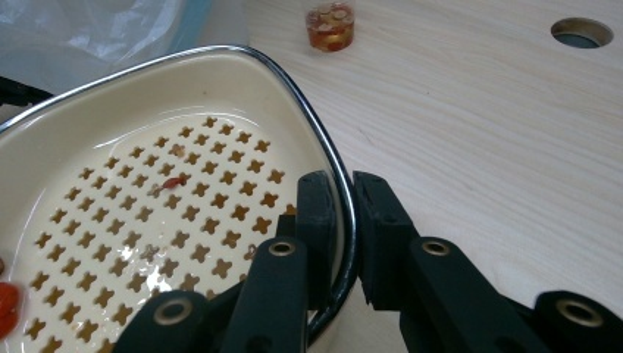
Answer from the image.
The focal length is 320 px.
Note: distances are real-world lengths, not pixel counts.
The spot at pixel (193, 206) and the spot at pixel (420, 221) sit about fifteen centimetres from each other.
Of the spot at pixel (47, 58) and the spot at pixel (107, 236), the more distant from the viewpoint is the spot at pixel (47, 58).
Along the camera's viewing axis, the spot at pixel (572, 211) is twenty-one centimetres out.
The picture puts the spot at pixel (354, 40) at a depth of thirty-five centimetres.
Comparing how far the spot at pixel (193, 206) and the spot at pixel (420, 221) are from the camera, the nearer is the spot at pixel (193, 206).
From the lens, the spot at pixel (87, 246) is about thirteen centimetres away.
The segment joining the spot at pixel (47, 58) and the spot at pixel (354, 40) has a length of twenty-seven centimetres.
